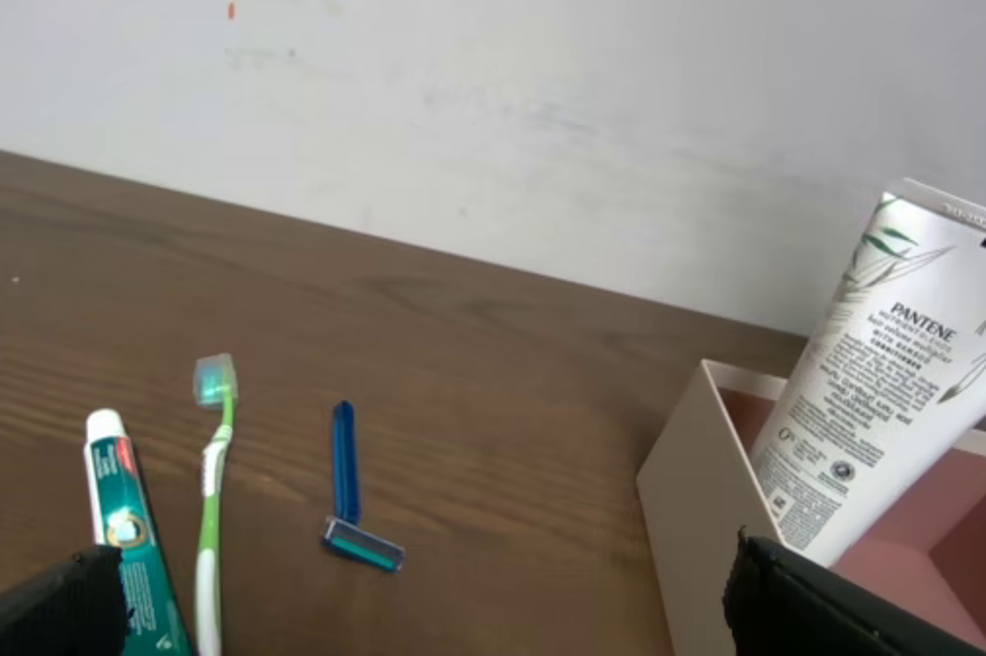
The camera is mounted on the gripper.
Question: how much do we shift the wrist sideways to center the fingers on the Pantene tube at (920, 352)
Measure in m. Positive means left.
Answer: -0.184

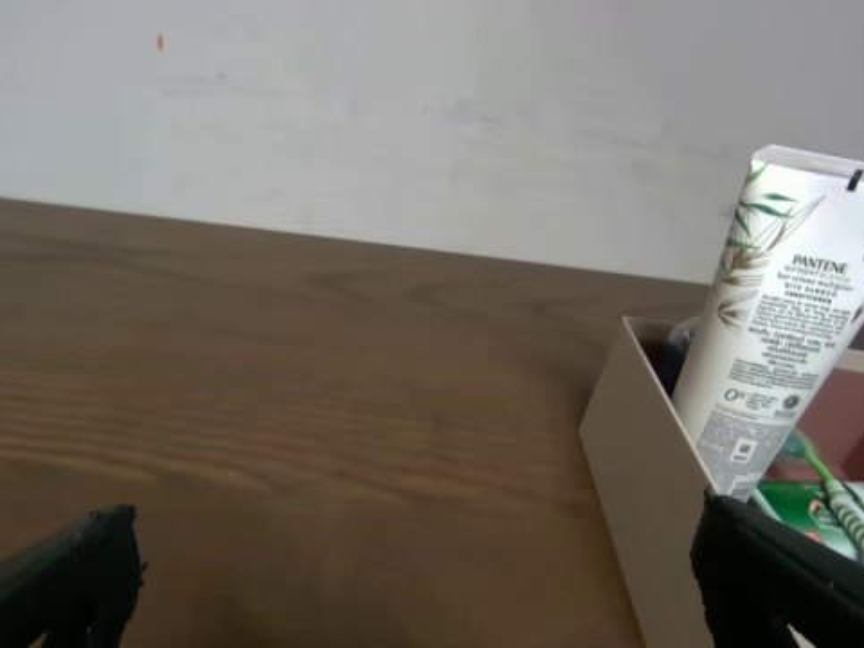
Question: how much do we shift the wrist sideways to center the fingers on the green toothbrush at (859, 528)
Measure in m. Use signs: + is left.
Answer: -0.236

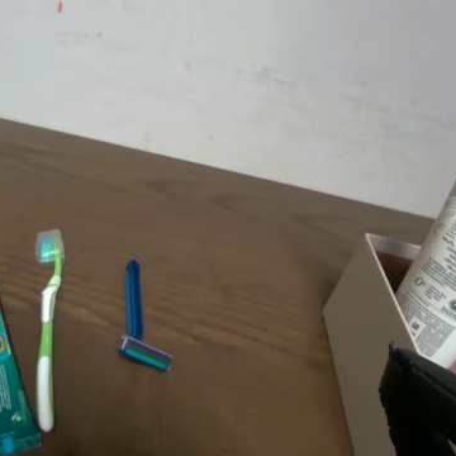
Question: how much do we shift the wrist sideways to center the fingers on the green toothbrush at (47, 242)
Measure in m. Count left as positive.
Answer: 0.119

